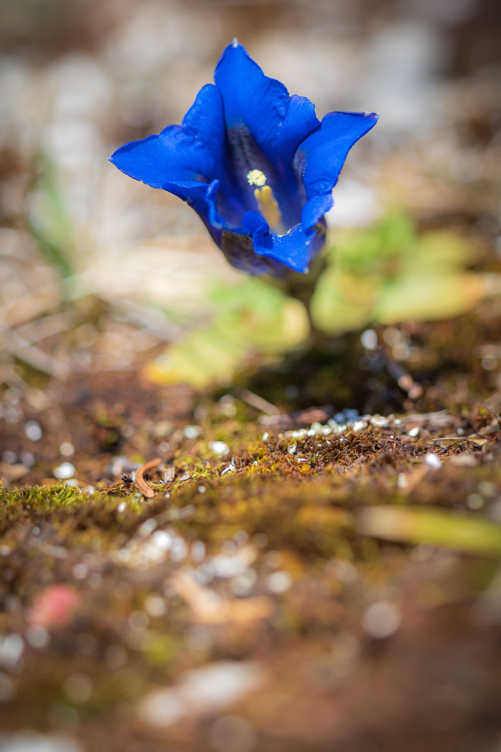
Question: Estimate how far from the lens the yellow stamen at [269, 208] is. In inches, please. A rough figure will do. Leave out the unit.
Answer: 6

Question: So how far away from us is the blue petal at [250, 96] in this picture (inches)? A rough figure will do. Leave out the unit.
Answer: 5

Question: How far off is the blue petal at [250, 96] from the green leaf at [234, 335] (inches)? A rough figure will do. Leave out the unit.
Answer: 2

